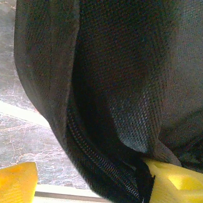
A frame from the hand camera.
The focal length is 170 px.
Distance from the claw tips to the zip @ x=91, y=158 is estimated at 1.4 centimeters.
